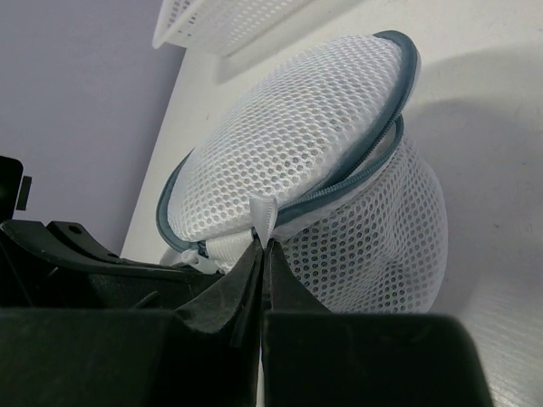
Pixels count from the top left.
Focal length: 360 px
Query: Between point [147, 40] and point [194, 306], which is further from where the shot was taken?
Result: Point [147, 40].
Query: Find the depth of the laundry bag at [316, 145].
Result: 139 mm.
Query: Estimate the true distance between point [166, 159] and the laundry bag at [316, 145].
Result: 563 mm.
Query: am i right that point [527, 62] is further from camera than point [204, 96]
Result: No.
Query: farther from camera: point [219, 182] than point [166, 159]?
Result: No.
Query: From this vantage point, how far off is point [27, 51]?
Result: 631 mm.
